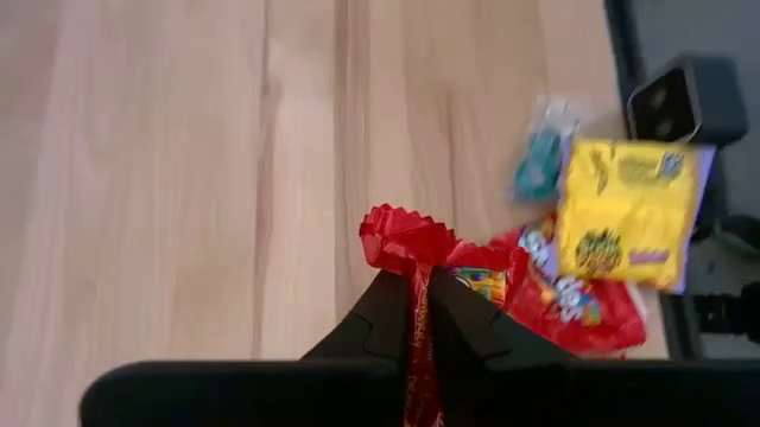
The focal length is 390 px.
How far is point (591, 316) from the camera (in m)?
0.20
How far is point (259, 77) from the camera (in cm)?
25.1
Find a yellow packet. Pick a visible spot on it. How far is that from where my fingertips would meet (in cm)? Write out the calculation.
Where the fingertips would meet: at (418, 285), depth ~ 11.0 cm
Yellow packet: at (632, 182), depth ~ 20.9 cm
Forward = object depth - fingertip depth = 20.9 - 11.0 = 9.9 cm
Right of the fingertips ~ 12.6 cm
Down from the fingertips ~ -3.9 cm
Total distance = sqrt(forward**2 + right**2 + down**2) = sqrt(9.9**2 + 12.6**2 + (-3.9)**2) = 16.5 cm
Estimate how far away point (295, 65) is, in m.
0.25
